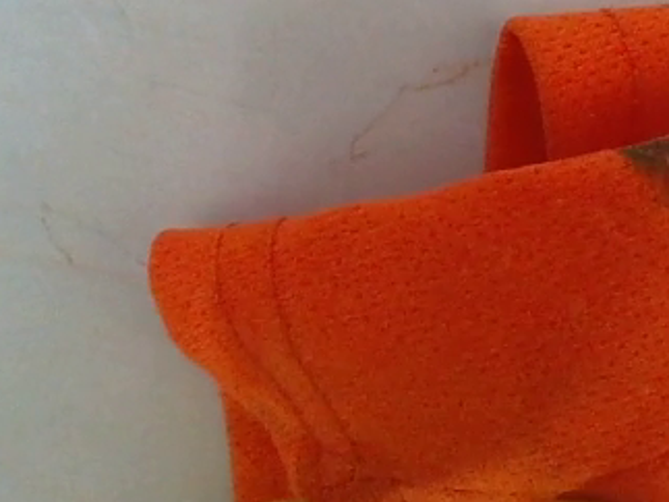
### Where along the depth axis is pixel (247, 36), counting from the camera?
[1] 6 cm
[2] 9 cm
[2] 9 cm

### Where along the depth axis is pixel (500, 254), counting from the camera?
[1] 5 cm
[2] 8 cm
[2] 8 cm

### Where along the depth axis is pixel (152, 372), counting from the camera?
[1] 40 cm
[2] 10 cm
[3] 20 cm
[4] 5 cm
[2] 10 cm

